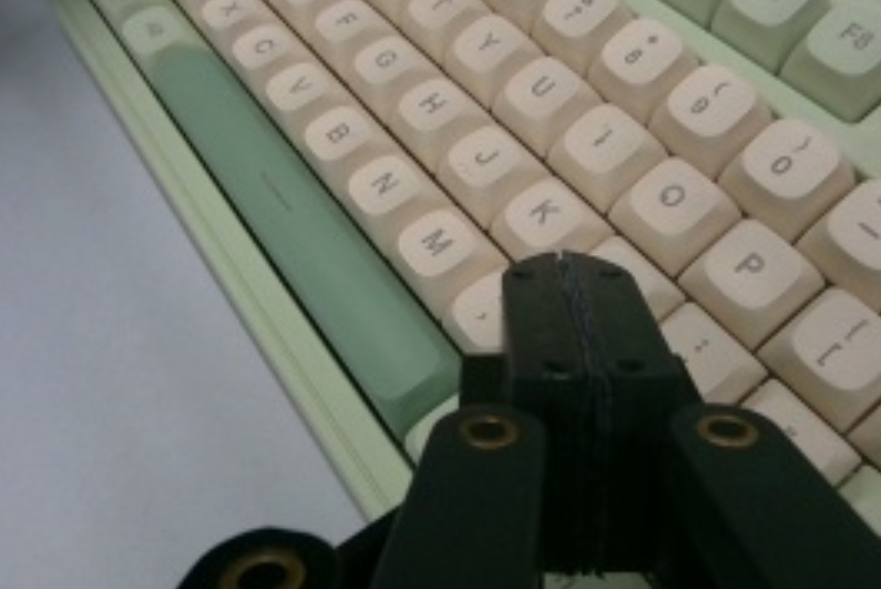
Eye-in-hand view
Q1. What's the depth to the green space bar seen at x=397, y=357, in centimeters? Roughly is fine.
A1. 13 cm

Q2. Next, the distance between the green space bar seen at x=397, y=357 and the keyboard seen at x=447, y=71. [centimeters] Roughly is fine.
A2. 7 cm

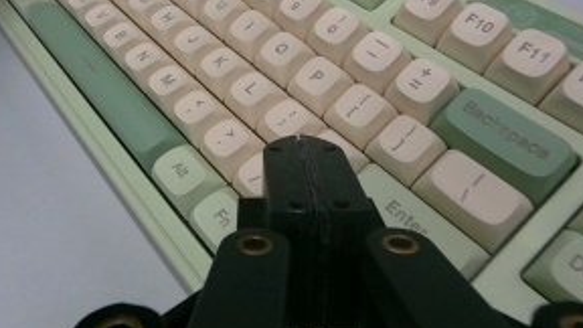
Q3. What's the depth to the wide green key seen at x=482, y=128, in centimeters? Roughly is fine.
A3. 13 cm

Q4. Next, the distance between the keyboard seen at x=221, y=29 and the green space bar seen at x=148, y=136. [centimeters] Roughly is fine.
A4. 5 cm

